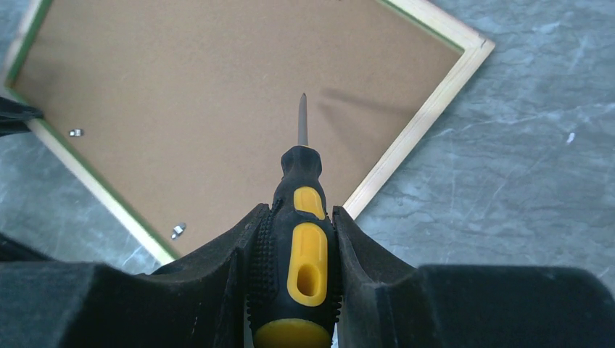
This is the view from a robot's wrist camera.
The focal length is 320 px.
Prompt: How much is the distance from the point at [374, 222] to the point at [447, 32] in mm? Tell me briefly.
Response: Looks like 167 mm.

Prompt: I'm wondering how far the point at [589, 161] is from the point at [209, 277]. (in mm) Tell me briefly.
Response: Best guess: 281 mm.

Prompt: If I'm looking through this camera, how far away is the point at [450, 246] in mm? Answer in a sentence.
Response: The point at [450, 246] sits about 259 mm away.

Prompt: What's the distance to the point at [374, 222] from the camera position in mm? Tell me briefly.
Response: 275 mm from the camera.

